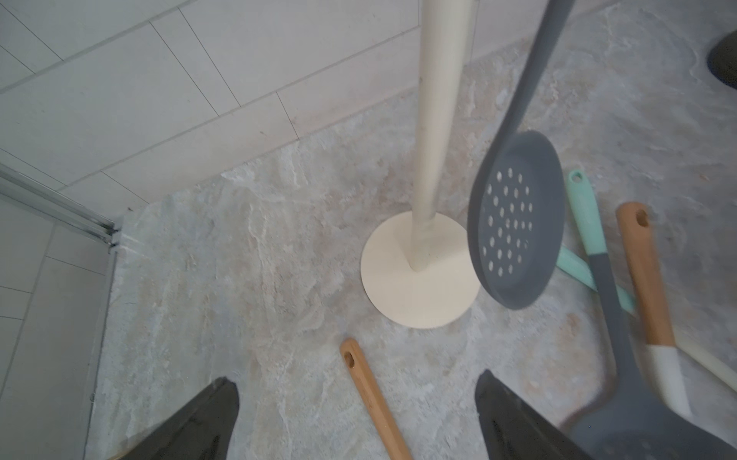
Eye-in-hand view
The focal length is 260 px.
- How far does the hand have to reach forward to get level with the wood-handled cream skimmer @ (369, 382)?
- 10.3 cm
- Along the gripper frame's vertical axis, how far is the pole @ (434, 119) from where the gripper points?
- up 8.0 cm
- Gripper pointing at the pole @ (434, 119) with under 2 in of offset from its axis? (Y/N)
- N
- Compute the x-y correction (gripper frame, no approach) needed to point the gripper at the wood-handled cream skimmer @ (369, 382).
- right 1.1 cm; down 14.0 cm
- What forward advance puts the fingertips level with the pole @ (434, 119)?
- 8.1 cm
